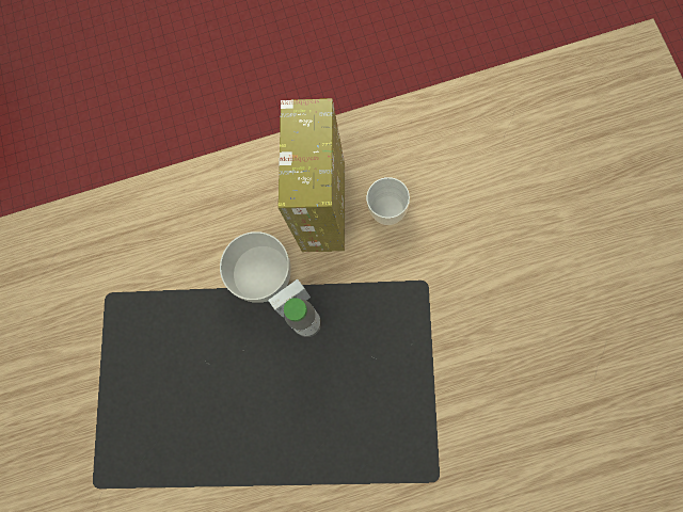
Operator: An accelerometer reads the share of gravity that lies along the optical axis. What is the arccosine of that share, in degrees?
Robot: About 15 deg
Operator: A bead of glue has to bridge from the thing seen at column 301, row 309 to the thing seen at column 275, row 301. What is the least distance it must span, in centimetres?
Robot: About 0.9 cm
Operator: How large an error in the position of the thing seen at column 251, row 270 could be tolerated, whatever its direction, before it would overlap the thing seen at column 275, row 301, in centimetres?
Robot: About 0.6 cm
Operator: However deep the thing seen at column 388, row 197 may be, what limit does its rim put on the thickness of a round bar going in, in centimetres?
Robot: About 6.1 cm
